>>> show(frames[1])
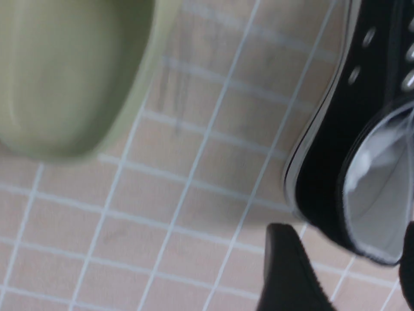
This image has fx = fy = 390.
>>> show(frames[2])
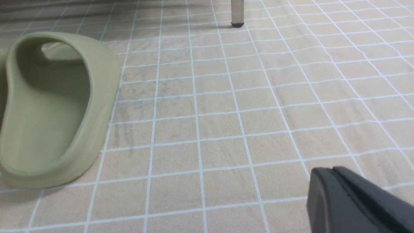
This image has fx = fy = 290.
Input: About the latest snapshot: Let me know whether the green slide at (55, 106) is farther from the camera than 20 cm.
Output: Yes
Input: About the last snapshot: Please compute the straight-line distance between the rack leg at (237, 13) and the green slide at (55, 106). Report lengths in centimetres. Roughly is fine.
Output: 31 cm
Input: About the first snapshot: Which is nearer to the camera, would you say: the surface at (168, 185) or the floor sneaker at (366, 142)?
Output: The floor sneaker at (366, 142)
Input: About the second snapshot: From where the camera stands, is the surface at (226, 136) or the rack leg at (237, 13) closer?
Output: The surface at (226, 136)
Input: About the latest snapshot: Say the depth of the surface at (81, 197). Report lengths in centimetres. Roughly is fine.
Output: 26 cm
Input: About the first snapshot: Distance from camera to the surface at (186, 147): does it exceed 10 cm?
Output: Yes
